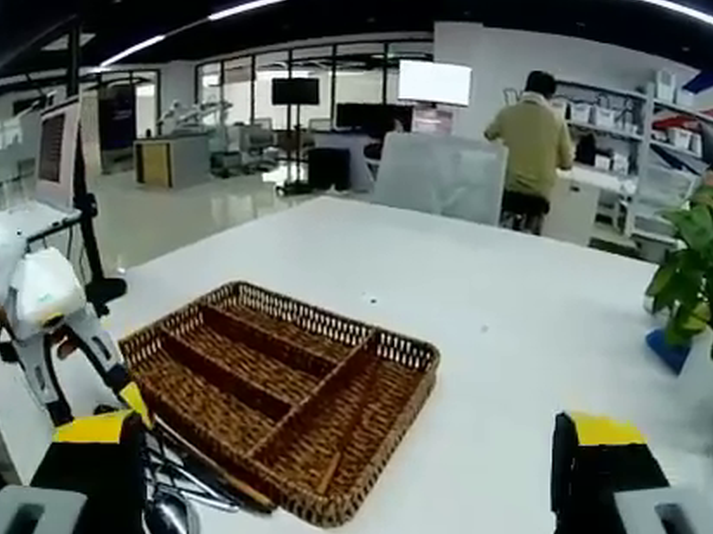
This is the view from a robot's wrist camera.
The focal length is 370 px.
### How far is the tray at (289, 381) located from point (85, 507) (mm)?
395 mm

### How far is the utensils at (170, 517) located from point (269, 227) (mm)?
827 mm

### How far is point (623, 235) located from point (424, 218) (mm)?
2088 mm

